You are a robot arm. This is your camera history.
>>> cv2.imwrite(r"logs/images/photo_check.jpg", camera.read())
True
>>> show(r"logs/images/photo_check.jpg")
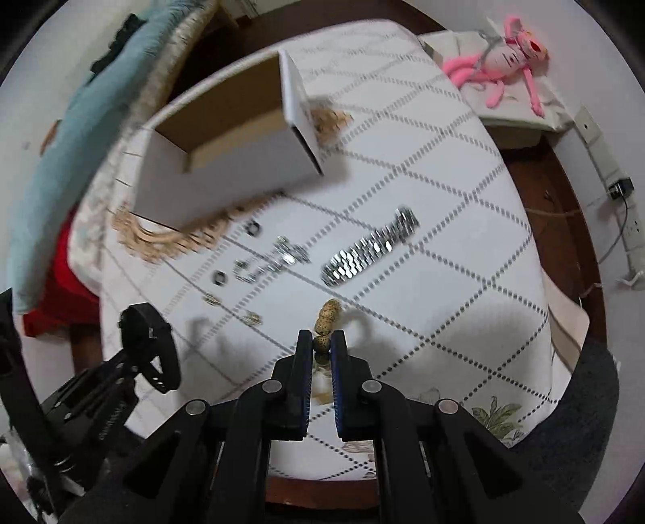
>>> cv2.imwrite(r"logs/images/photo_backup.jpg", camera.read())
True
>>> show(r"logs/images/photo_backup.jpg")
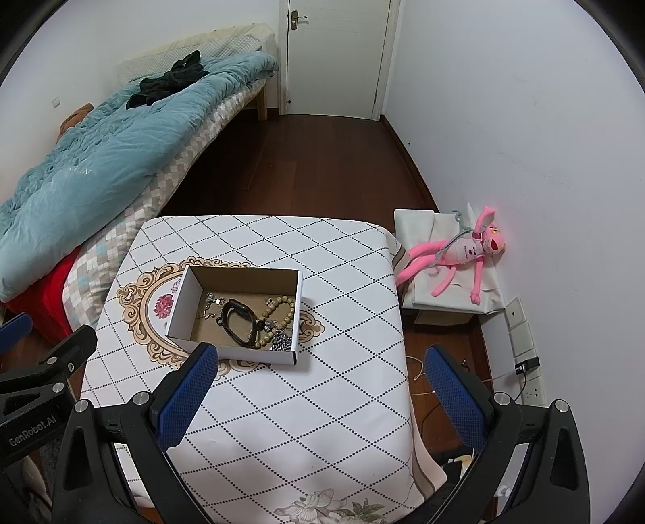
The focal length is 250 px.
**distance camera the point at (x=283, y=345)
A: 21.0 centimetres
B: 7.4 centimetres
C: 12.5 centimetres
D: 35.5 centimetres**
D: 35.5 centimetres

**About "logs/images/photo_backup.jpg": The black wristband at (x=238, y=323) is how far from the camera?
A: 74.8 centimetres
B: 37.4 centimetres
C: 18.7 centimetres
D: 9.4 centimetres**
B: 37.4 centimetres

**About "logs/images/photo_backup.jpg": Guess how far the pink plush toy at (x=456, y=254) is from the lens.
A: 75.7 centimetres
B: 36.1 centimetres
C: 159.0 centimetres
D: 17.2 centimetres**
A: 75.7 centimetres

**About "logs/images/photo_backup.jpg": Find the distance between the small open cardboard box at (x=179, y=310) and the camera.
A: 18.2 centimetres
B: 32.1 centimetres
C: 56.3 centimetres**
B: 32.1 centimetres

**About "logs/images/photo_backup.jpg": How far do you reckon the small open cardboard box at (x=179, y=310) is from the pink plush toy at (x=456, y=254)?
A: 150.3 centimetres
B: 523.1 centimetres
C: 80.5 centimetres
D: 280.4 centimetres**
C: 80.5 centimetres

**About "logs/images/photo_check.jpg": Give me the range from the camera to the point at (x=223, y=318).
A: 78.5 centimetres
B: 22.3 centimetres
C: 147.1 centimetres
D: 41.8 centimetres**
B: 22.3 centimetres

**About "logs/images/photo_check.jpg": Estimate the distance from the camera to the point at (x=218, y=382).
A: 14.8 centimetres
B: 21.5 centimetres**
B: 21.5 centimetres

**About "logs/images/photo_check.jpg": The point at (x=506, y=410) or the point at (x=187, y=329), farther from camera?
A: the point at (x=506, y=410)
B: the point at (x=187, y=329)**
B: the point at (x=187, y=329)

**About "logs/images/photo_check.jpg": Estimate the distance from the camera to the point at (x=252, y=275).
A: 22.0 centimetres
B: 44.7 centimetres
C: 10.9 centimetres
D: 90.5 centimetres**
A: 22.0 centimetres

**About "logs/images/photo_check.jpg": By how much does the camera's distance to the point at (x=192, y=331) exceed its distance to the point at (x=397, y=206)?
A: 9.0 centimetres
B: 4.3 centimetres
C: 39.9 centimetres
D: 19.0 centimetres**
B: 4.3 centimetres

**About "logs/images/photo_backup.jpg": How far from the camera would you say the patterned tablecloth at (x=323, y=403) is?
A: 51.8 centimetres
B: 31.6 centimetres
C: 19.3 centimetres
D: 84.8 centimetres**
B: 31.6 centimetres

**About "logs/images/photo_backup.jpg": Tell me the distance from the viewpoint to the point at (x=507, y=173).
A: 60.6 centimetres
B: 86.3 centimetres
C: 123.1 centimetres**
A: 60.6 centimetres

